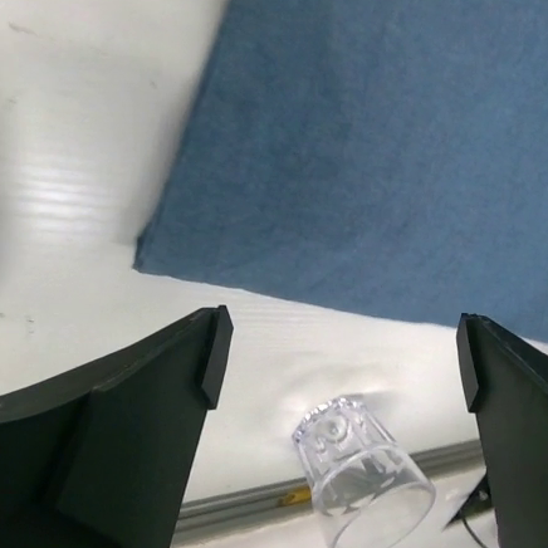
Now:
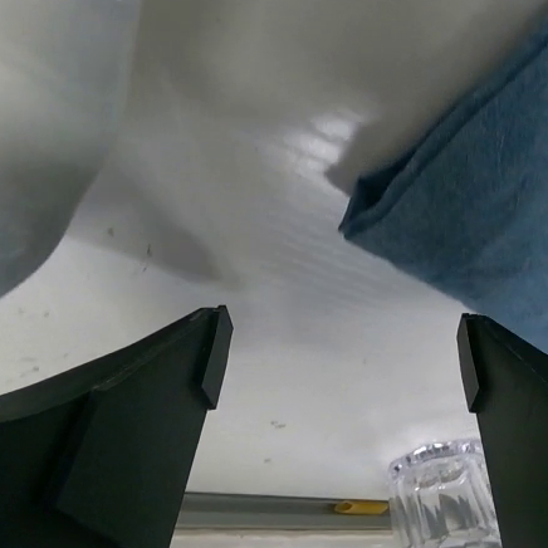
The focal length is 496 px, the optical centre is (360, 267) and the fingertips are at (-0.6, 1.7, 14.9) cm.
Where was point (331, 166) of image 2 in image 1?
[113, 233]
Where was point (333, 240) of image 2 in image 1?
[131, 277]
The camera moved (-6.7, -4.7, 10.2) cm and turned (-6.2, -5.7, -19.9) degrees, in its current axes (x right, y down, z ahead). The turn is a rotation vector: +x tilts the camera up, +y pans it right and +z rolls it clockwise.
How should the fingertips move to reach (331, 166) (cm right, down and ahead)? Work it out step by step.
Same point in image 1: (113, 233)
Lens distortion: small
Without the rotation = (113, 233) rotated by (6.2, 5.7, 19.9) degrees = (201, 109)
Disparity in x = 201 − 331 = -130 px
Pixels from centre = 201 − 360 = -159 px
Depth = (focal length × move right − pixels from centre × move ahead) / disparity = (496 × (-6.7) − (-159) × 10.2) / (-130) = (-3323.2 − (-1621.8)) / (-130) = -1701.4 / (-130) = 13.1 cm
Right of the camera = (x − centre x) × depth / focal length = (331 − 360) × 13.1 / 496 = -0.8 cm
Down from the camera = (y − centre y) × depth / focal length = (166 − 267) × 13.1 / 496 = -2.7 cm
Offset = (right, down, depth) − fingertips = (-0.8, -2.7, 13.1) − (-0.6, 1.7, 14.9) = (-0.2, -4.4, -1.8) cm
Between the fingers? no
